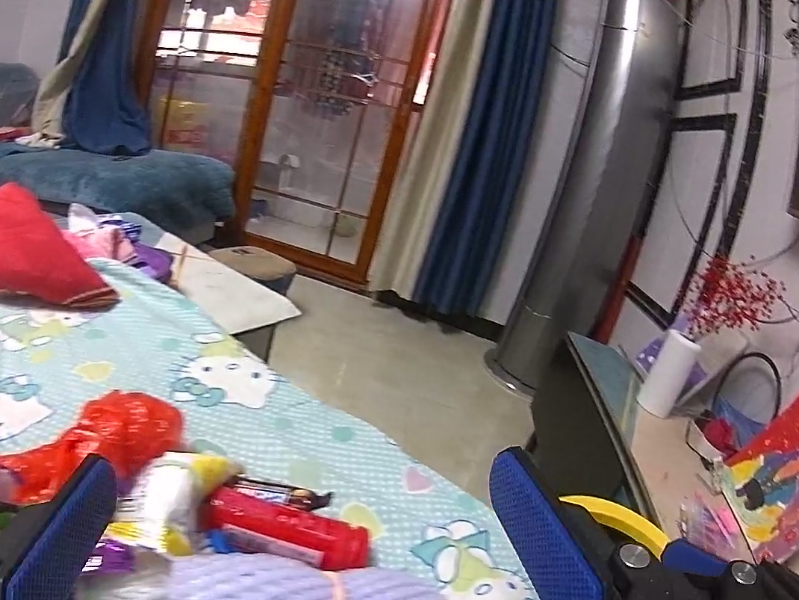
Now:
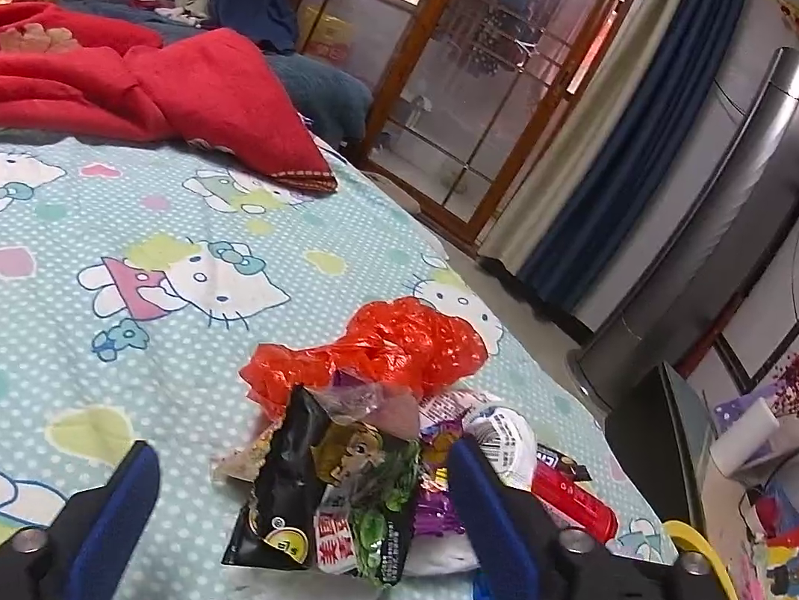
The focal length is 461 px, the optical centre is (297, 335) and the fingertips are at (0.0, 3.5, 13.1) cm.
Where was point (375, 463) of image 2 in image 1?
out of view
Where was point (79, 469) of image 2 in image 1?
out of view
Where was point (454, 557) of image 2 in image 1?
[137, 591]
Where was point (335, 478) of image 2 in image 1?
out of view
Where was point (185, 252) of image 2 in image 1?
out of view
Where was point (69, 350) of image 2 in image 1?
out of view
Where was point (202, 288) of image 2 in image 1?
out of view
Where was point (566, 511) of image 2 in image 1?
[290, 540]
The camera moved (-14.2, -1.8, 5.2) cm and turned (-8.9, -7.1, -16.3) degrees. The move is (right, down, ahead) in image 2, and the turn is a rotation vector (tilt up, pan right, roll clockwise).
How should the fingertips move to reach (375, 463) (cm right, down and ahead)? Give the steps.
Same point in image 1: out of view, so can't triangulate
Estimated depth ≈ 12.0 cm
Right of the camera ≈ 2.1 cm
Down from the camera ≈ 3.5 cm
From the fingertips = (right, down, depth) - fingertips = (2.1, 3.5, 12.0) - (0.0, 3.5, 13.1) = (2.1, 0.0, -1.1) cm
Between the fingers? maybe
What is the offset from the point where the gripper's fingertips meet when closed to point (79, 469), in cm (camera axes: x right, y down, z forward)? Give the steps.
Same point in image 1: out of view, so can't triangulate
Estimated depth ≈ 14.7 cm
Right of the camera ≈ -7.8 cm
Down from the camera ≈ 4.8 cm
From the fingertips = (right, down, depth) - fingertips = (-7.8, 4.8, 14.7) - (0.0, 3.5, 13.1) = (-7.8, 1.3, 1.6) cm
Between the fingers? no
